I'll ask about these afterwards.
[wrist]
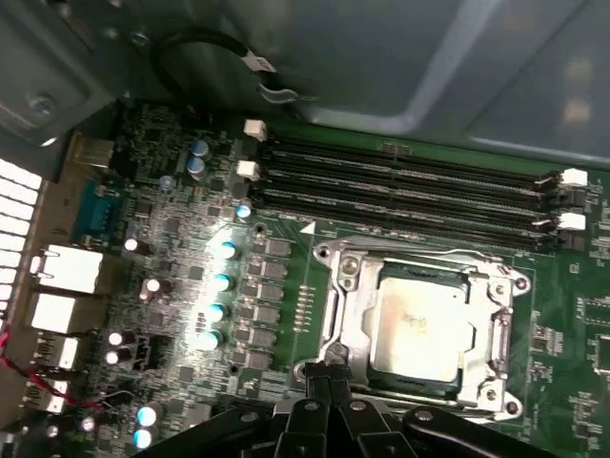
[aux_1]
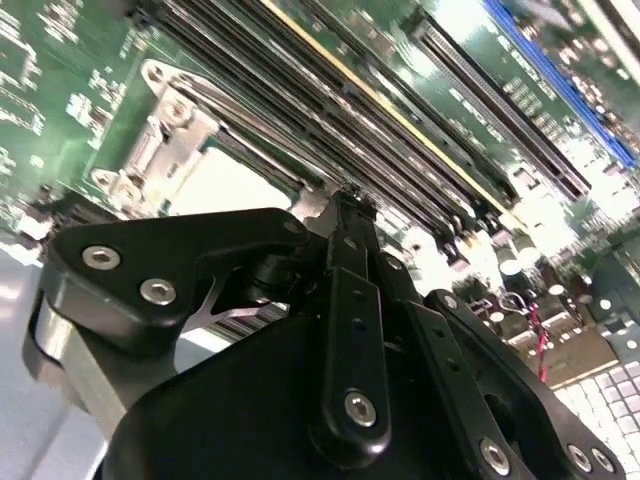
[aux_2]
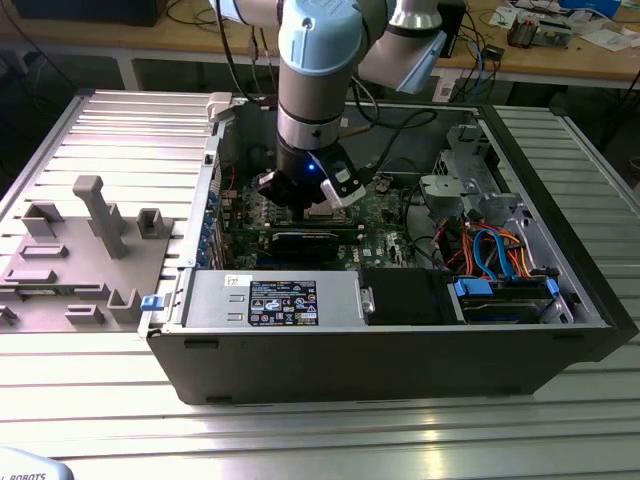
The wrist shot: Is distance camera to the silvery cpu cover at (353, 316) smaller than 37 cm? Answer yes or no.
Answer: yes
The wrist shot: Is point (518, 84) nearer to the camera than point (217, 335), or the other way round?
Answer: point (518, 84)
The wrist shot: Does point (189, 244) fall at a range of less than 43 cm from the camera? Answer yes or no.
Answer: yes
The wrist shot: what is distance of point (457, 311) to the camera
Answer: 17 cm
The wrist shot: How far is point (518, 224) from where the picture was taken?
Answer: 18 cm
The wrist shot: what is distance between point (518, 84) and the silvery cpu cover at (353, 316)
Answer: 11 cm
